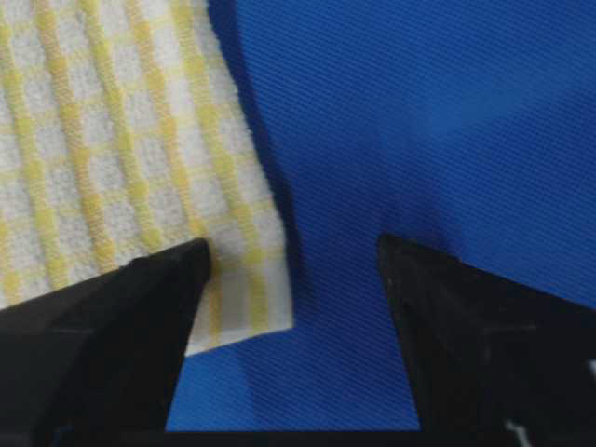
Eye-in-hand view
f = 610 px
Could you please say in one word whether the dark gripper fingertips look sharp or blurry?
Blurry
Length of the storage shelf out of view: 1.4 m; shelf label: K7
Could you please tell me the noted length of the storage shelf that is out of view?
1.4 m
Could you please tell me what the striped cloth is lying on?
The striped cloth is lying on a blue fabric surface.
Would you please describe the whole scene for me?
A fuzzy cloth with pale yellow and white stripes lies on a blue fabric surface, with one of its corners near the gripper. Two dark gripper fingers reach in from the bottom of the view, one over the cloth and the other over the blue fabric.
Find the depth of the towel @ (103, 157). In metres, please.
0.148
